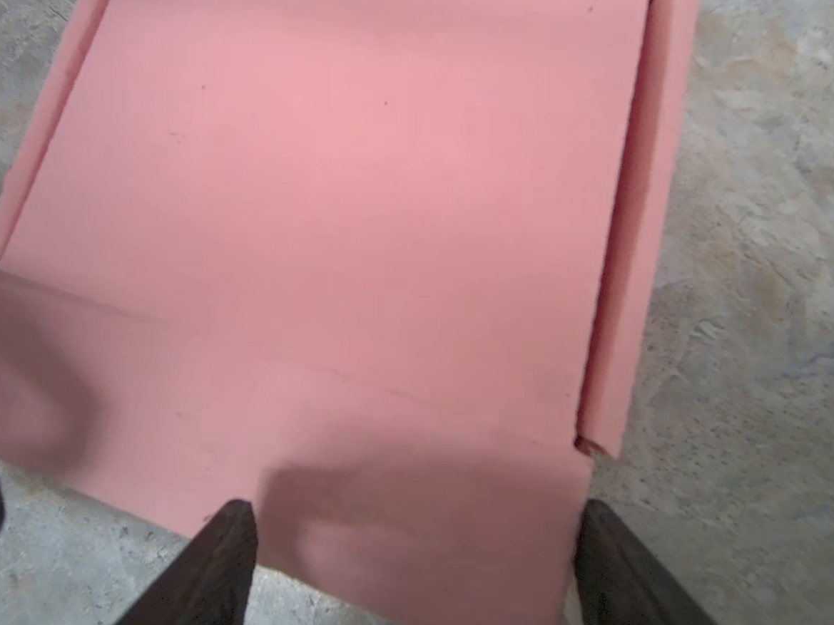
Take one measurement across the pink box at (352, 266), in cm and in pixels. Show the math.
Actual size ≈ 15.7 cm
Edge pixels: (0, 197), (643, 324)
Apparent size = √((643 - 0)² + (324 - 197)²) = 655 px
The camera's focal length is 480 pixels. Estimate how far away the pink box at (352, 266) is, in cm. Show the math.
Depth = focal length × actual size / apparent size = 480 × 15.7 / 655 = 11.5 cm
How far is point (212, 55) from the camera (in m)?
0.125
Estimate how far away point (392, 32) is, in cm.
11.7
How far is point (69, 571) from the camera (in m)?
0.146
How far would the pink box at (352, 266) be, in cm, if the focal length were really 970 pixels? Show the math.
Depth = focal length × actual size / apparent size = 970 × 15.7 / 655 = 23.3 cm
